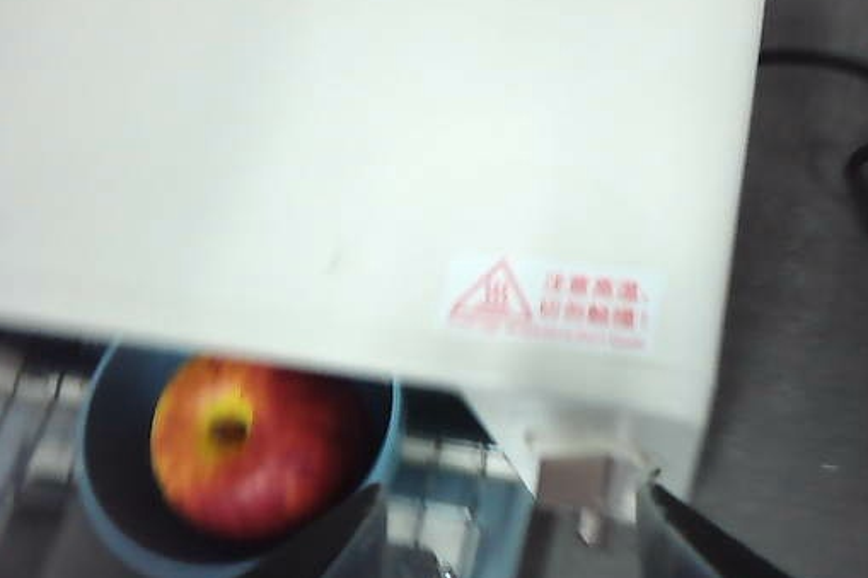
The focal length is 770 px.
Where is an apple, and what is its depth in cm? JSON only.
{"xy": [253, 442], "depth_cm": 25.7}
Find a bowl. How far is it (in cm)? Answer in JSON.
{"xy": [130, 527], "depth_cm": 26.0}
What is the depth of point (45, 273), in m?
0.210
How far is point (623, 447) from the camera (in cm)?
21.0
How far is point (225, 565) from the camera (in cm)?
25.4
